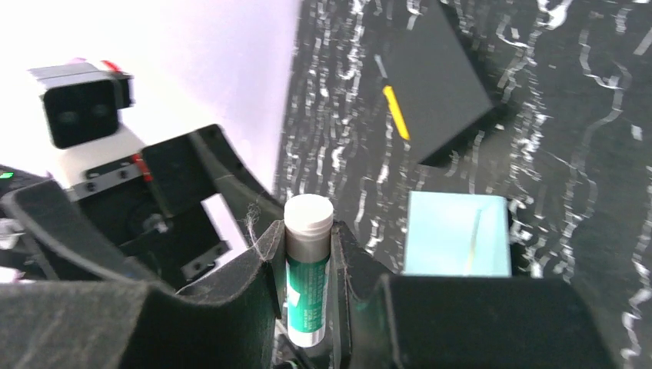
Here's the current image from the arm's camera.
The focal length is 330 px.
* **line length the point at column 392, row 121 to the envelope at column 455, row 237:** 180 mm
* **less depth (the envelope at column 455, row 237 vs the point at column 392, row 121):** the envelope at column 455, row 237
* **the point at column 56, row 106 depth estimate:** 186 mm
* **the point at column 483, row 241 camera distance:** 321 mm
